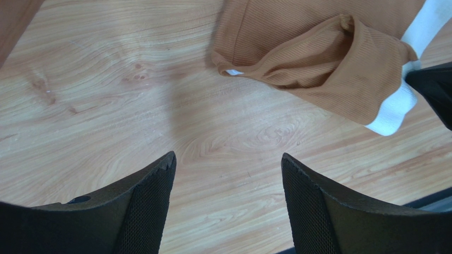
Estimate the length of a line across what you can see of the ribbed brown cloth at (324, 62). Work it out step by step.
Real size: about 21.4 cm
Opposite edges: (214, 62), (407, 62)
Size in the image = 407 - 214 = 193 px
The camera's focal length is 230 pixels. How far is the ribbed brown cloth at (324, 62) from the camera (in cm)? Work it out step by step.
Distance = focal length * real size / size in the image = 230 * 21.4 / 193 = 25.5 cm
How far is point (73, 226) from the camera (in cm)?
5.3
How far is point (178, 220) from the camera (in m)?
0.275
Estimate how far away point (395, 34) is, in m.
0.260
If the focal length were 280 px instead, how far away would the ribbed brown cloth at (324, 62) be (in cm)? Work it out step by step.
Distance = focal length * real size / size in the image = 280 * 21.4 / 193 = 31.0 cm
